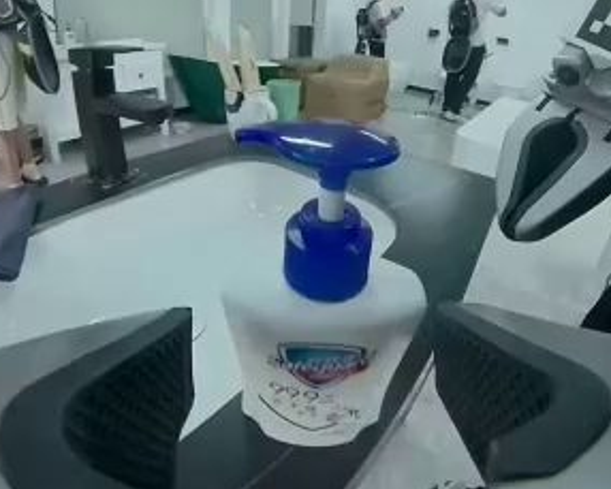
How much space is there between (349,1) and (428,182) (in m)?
4.904

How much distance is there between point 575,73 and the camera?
154mm

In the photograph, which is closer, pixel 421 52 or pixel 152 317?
pixel 152 317

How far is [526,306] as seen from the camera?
1209 millimetres

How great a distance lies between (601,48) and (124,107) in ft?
1.419

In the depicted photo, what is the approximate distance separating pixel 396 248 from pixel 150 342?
11.08 inches

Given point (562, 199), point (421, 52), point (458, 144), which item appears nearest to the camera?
point (562, 199)

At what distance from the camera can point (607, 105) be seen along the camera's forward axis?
147 mm

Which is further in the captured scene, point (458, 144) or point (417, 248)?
point (458, 144)

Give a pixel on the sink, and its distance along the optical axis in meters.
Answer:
(127,238), 0.391 meters

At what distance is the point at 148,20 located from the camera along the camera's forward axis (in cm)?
240.5

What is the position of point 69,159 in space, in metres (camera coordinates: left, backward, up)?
(1.927, -2.231, 0.585)

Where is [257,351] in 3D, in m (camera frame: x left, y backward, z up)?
(0.017, -0.120, -0.039)

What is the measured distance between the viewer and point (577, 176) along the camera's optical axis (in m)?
0.166

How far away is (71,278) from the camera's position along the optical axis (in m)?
0.340

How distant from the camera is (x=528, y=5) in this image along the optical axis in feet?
8.764

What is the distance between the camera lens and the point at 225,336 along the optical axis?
41.8 centimetres

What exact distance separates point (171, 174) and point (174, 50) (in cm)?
321.3
